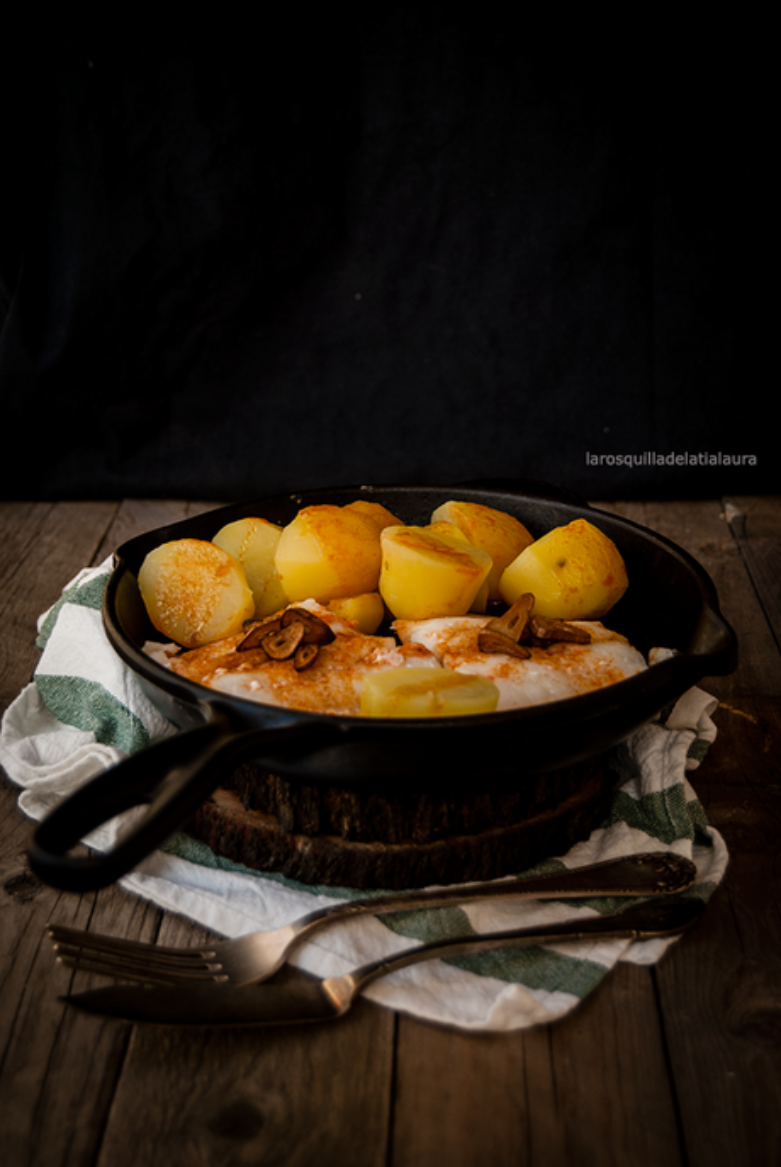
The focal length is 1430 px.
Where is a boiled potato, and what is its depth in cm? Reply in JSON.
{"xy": [427, 693], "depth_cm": 46.1}
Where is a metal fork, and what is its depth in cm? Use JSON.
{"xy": [287, 936], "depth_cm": 47.2}
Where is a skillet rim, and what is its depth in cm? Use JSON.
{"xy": [540, 712], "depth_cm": 45.0}
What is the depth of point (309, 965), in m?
0.471
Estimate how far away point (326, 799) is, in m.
0.502
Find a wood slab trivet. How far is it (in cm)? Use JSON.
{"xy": [408, 853], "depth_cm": 50.0}
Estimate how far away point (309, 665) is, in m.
0.496
